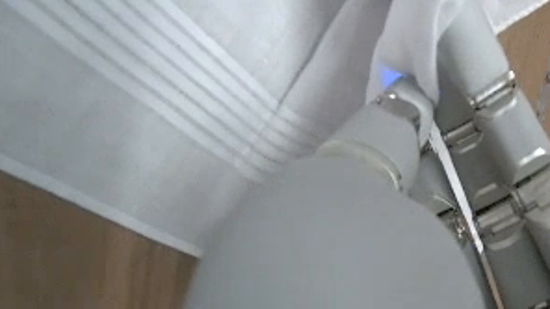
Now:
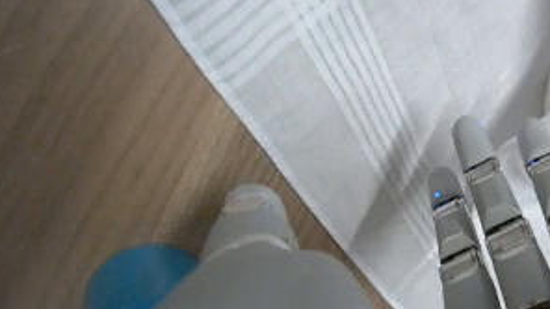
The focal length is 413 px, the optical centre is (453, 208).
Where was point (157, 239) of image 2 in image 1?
out of view
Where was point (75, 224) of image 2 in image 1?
out of view
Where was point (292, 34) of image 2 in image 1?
out of view
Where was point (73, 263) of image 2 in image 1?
out of view
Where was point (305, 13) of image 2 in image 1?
out of view
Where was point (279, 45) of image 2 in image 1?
out of view
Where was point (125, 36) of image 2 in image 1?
out of view
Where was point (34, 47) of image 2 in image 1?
out of view
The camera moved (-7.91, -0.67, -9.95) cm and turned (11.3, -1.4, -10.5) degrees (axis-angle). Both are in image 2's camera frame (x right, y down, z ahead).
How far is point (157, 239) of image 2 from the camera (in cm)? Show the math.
Same point in image 1: out of view, so can't triangulate
Estimated depth ~ 15.9 cm
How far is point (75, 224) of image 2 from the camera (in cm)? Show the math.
Same point in image 1: out of view, so can't triangulate
Estimated depth ~ 14.1 cm
